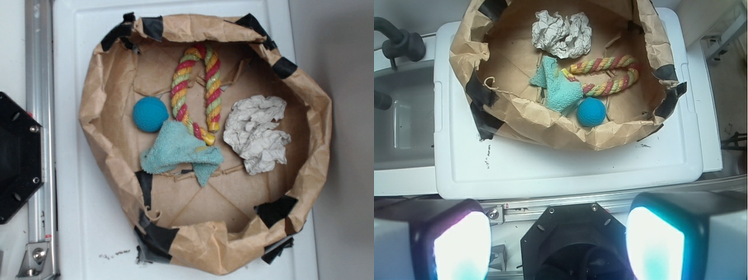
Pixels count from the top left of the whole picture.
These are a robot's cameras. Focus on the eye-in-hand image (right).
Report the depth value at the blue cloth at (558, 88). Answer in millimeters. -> 259 millimeters
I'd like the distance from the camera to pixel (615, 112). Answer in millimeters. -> 291 millimeters
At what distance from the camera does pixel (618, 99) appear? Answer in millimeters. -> 291 millimeters
